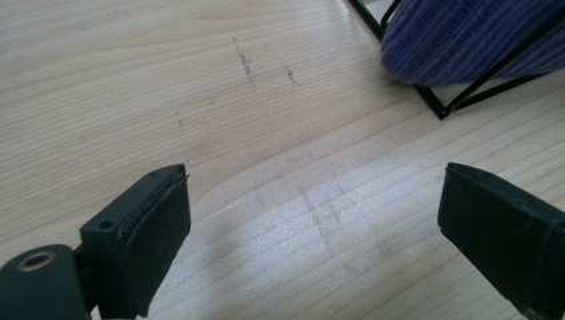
Find which of point (156, 80) and point (288, 199) lies farther from the camera.
point (156, 80)
At what distance from the camera does point (371, 218) appear (millimetres)? Digits only.
124
Distance between point (137, 283) and the hat @ (460, 34) please
In millimetres, please. Digits only.
131
Range to the hat @ (460, 34) (millimetres)? Digits only.
107
Estimate how far from the lens point (137, 283) is. In millimetres, please. Digits only.
64
